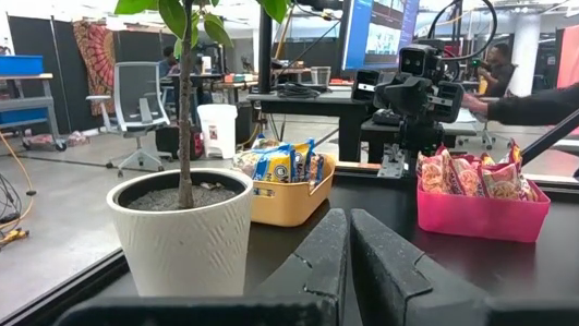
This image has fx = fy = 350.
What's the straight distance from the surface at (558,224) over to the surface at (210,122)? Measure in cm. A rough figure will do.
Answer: 394 cm
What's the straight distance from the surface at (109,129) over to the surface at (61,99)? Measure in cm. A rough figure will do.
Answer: 184 cm
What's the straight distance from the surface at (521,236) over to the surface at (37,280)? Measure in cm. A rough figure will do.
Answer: 233 cm
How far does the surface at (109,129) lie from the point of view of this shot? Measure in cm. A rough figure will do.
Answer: 385 cm
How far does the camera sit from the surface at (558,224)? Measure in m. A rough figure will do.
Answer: 0.54 m
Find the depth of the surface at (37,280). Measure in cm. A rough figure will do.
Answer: 200 cm
